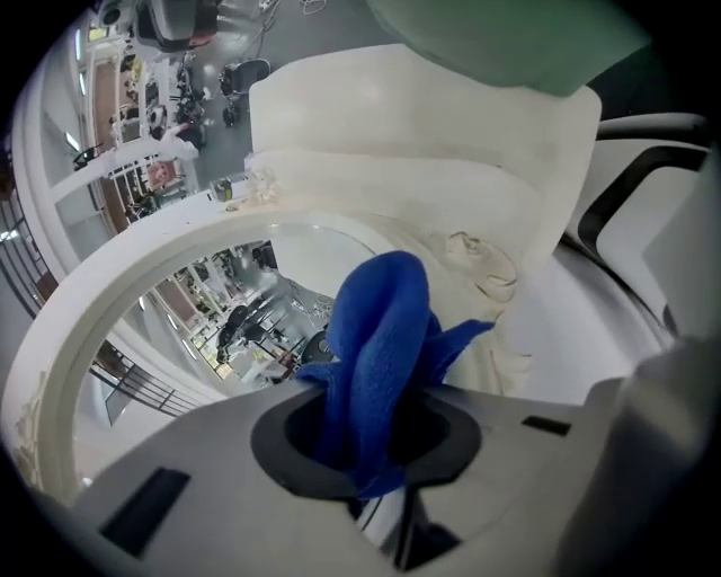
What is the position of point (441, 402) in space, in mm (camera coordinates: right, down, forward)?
(37, 54, 66)

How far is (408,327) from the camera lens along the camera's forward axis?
0.083m

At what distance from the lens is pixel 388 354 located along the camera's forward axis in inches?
3.03

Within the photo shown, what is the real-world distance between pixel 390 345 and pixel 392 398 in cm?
2.6

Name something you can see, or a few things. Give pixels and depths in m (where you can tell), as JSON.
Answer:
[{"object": "mirror", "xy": [242, 303]}, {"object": "small bottle", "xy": [224, 189], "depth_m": 0.300}, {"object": "blue cloth", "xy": [377, 338], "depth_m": 0.084}, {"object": "cream table", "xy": [416, 112]}, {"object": "green shirt", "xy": [507, 46]}]

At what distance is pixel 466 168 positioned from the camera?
23.2cm

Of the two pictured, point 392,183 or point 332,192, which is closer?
point 392,183

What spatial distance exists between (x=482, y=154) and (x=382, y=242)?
24.0 cm

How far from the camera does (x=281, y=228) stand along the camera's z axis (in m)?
0.333

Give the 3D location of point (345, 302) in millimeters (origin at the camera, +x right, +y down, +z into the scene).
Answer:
(-10, 10, 107)

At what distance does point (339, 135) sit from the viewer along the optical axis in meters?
0.292

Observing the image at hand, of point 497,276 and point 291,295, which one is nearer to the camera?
point 497,276

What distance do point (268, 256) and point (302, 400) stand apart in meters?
2.396

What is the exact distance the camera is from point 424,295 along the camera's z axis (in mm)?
94

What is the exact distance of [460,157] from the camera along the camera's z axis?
226mm

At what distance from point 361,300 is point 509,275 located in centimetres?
23.3

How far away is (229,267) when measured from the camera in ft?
10.228
